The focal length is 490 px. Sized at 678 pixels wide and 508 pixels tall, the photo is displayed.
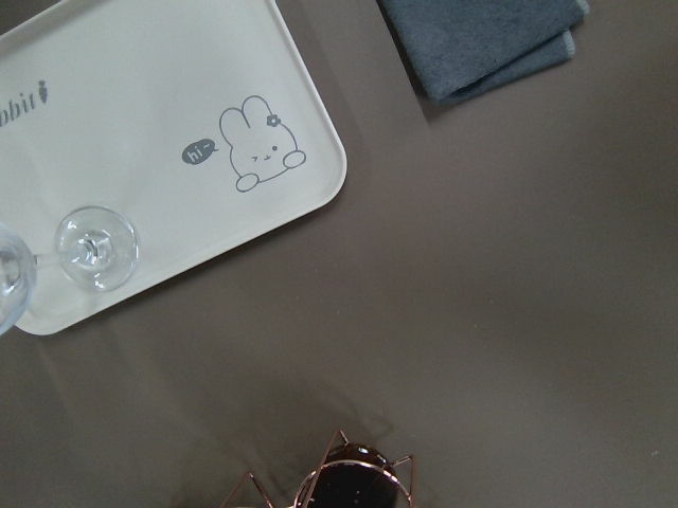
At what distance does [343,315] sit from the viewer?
39.3 centimetres

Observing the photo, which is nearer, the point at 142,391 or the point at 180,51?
the point at 180,51

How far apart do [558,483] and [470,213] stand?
233 mm

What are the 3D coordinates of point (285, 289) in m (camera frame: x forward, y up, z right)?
(0.393, -0.030, -0.044)

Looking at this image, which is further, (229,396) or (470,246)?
(229,396)

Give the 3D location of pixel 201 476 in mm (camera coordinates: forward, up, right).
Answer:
(419, -192, -119)

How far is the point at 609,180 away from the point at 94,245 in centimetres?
40.2

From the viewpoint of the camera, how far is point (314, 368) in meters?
0.400

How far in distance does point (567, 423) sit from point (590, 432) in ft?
0.065

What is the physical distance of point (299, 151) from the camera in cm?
37.7

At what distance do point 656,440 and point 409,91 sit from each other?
0.338 metres

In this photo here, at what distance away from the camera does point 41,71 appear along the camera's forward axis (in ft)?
1.254

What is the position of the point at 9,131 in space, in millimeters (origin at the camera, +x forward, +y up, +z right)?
(390, 97, -265)

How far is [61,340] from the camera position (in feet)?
1.349

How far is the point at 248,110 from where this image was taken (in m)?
0.376

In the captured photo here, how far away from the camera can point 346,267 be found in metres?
0.387

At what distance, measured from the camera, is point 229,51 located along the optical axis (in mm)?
371

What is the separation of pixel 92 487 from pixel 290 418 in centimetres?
18.9

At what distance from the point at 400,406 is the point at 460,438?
0.055m

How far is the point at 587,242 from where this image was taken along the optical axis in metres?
0.373

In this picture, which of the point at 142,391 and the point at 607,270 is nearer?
the point at 607,270
